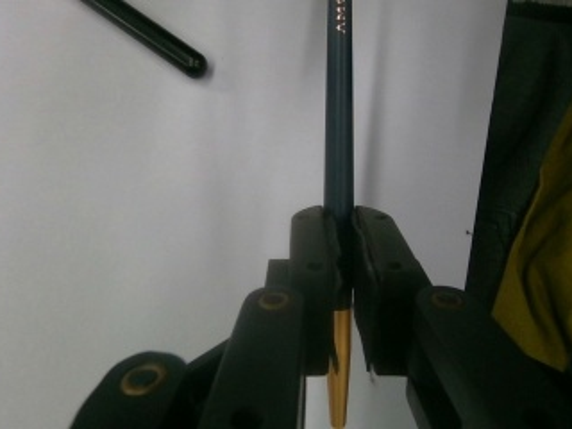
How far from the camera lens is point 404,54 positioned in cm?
18.1

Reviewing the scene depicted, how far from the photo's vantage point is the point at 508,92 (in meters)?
0.25

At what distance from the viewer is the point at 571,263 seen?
21.7cm

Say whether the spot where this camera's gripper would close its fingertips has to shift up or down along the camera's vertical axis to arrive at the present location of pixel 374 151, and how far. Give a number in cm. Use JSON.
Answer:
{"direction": "up", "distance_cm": 3.6}

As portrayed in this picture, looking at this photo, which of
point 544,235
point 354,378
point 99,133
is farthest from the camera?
point 544,235

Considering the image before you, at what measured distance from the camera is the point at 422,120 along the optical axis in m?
0.17

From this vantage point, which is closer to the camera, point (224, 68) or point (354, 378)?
point (354, 378)

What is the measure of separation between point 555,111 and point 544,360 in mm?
157

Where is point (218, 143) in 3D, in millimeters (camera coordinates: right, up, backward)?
(-30, 32, -177)

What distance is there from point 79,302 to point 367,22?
182 millimetres

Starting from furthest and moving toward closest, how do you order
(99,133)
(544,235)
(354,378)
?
1. (544,235)
2. (99,133)
3. (354,378)

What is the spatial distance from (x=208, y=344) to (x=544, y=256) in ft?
0.67

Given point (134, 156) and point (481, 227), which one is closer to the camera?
point (134, 156)

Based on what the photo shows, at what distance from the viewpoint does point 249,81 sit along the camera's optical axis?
0.18 metres

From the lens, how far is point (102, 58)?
7.27 inches

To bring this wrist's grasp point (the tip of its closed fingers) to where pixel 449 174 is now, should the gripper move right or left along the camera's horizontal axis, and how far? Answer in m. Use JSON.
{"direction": "right", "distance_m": 0.059}

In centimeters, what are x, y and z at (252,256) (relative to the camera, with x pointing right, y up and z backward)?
(-1.4, -1.8, -16.8)

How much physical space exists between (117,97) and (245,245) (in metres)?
0.09

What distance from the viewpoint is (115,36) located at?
186 millimetres

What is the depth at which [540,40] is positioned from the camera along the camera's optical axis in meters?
0.25

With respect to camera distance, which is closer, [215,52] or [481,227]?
[215,52]

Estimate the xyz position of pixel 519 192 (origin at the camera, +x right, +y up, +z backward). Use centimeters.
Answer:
(14.7, 1.4, -23.7)

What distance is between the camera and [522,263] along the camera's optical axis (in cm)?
24.2

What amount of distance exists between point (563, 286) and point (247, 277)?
187mm

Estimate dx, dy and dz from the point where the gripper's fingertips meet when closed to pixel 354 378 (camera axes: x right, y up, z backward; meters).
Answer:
(0.014, -0.060, -0.045)

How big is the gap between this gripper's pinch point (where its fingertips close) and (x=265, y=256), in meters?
0.06

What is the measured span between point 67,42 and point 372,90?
0.15 m
